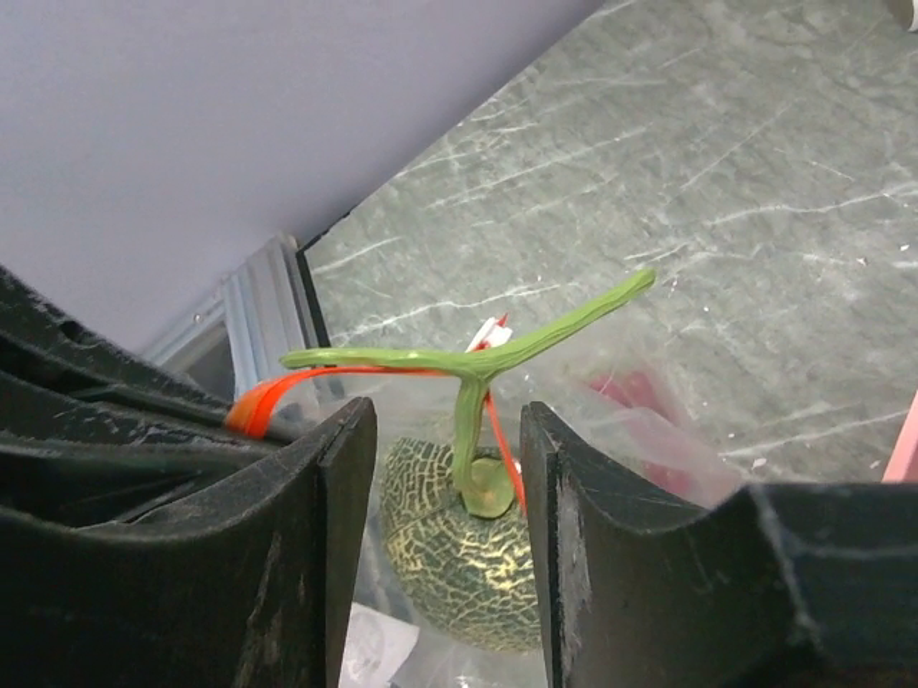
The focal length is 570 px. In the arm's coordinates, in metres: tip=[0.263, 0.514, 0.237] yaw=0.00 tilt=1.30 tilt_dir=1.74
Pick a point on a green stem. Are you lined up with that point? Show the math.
Green stem: pixel (476, 369)
Spot straight below the gripper: (662, 490)
Offset right in the image ≈ 0.000 m
Offset up in the image ≈ 0.013 m
Image right, in the arm's axes = (cos(yaw), sin(yaw)) = (cos(0.00), sin(0.00)) = (1.000, 0.000)
Image up, in the arm's axes = (-sin(yaw), cos(yaw)) = (0.000, 1.000)
Move = offset right × image right + offset up × image up = 0.000 × (1.000, 0.000) + 0.013 × (0.000, 1.000) = (0.000, 0.013) m
Target = tip + move = (0.263, 0.514) + (0.000, 0.013) = (0.263, 0.527) m
Distance to move = √(0.000² + 0.013²) = 0.013 m
Lined up (within 0.02 m)? 0.013 < 0.02, so yes
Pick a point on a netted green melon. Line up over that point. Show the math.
Netted green melon: pixel (464, 566)
Spot straight below the gripper: (662, 490)
Offset right in the image ≈ -0.038 m
Offset up in the image ≈ -0.041 m
Image right, in the arm's axes = (cos(yaw), sin(yaw)) = (cos(0.00), sin(0.00)) = (1.000, 0.000)
Image up, in the arm's axes = (-sin(yaw), cos(yaw)) = (0.000, 1.000)
Move = offset right × image right + offset up × image up = -0.038 × (1.000, 0.000) + (-0.041) × (0.000, 1.000) = (-0.038, -0.041) m
Target = tip + move = (0.263, 0.514) + (-0.038, -0.041) = (0.225, 0.473) m
Distance to move = √((-0.038)² + (-0.041)²) = 0.056 m
Lined up before the move (within 0.02 m)? 0.056 ≥ 0.02, so no
